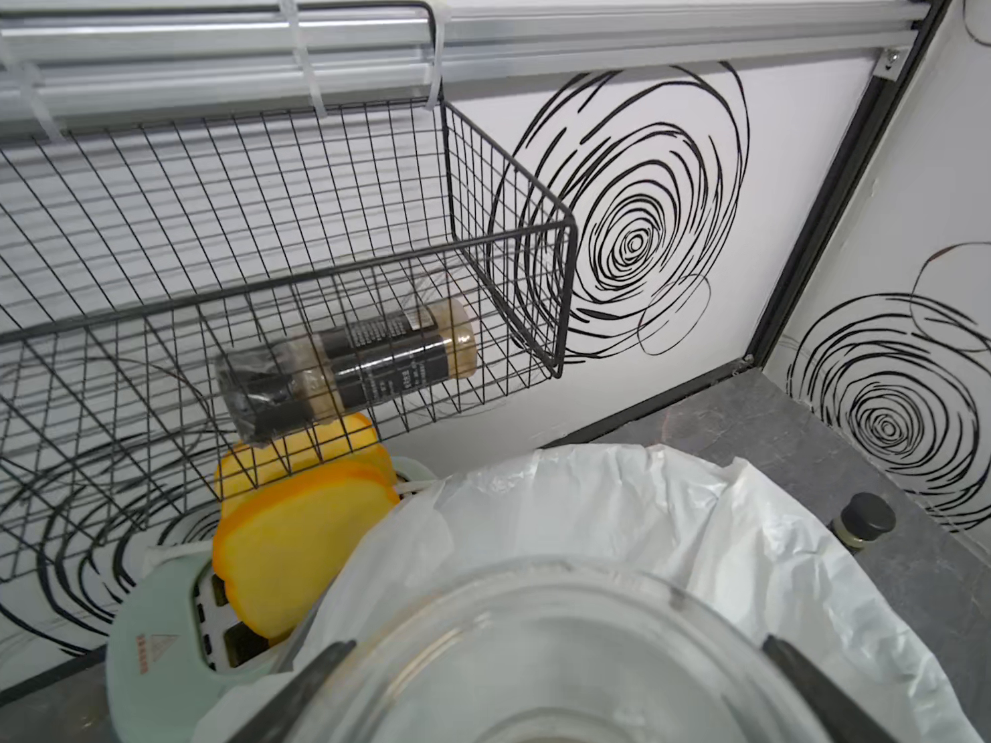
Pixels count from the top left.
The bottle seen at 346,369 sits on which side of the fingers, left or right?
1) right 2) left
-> 2)
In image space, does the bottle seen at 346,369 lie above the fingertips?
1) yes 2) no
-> 1)
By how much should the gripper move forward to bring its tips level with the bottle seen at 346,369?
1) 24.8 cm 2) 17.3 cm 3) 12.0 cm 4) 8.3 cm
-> 3)
